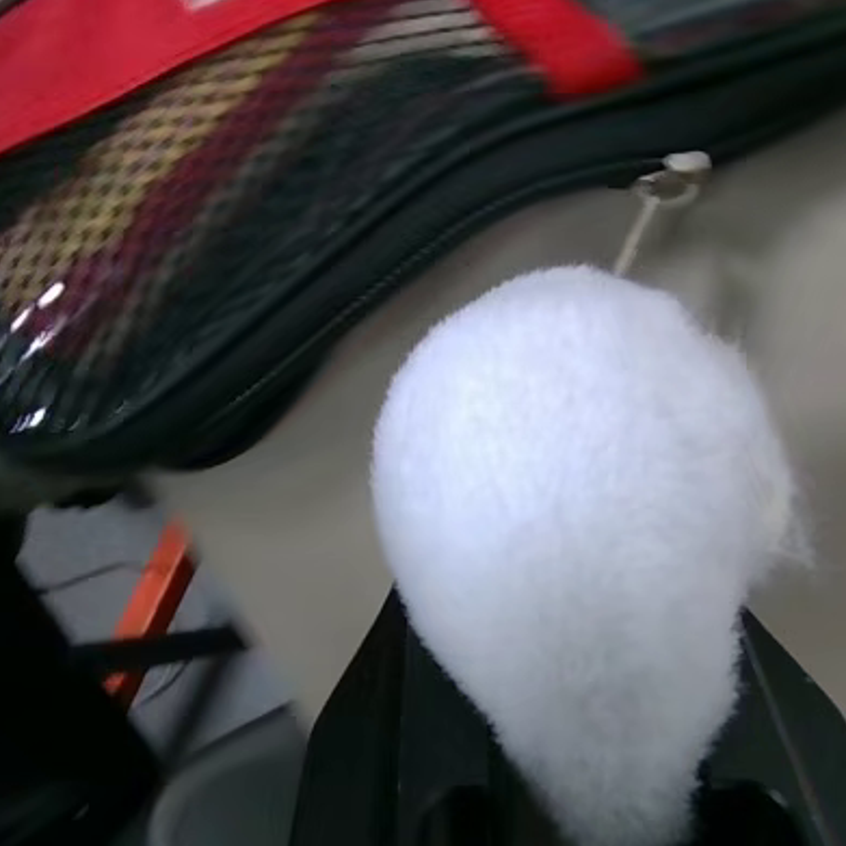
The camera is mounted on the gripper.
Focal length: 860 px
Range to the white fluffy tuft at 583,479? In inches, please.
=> 2.3 inches
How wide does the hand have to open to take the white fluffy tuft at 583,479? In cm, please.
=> 2.9 centimeters
